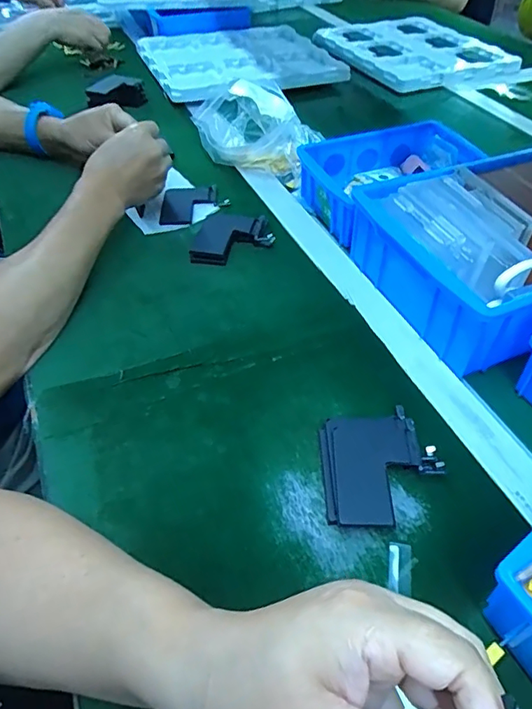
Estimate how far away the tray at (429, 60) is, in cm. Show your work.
Edge pixels: (313, 36), (521, 64)
Real size ≈ 42.0 cm
Apparent size = √((521 - 313)² + (64 - 36)²) = 210 px
Focal length ≈ 500 px
Depth = focal length × real size / apparent size = 500 × 42.0 / 210 = 100.0 cm
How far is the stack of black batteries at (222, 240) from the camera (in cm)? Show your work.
Edge pixels: (189, 252), (268, 221)
Real size ≈ 9.4 cm
Apparent size = √((268 - 189)² + (252 - 221)²) = 85 px
Depth = focal length × real size / apparent size = 500 × 9.4 / 85 = 55.3 cm
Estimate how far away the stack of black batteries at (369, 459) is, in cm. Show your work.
Edge pixels: (321, 466), (445, 466)
Real size ≈ 9.0 cm
Apparent size = 445 - 321 = 124 px
Depth = focal length × real size / apparent size = 500 × 9.0 / 124 = 36.3 cm
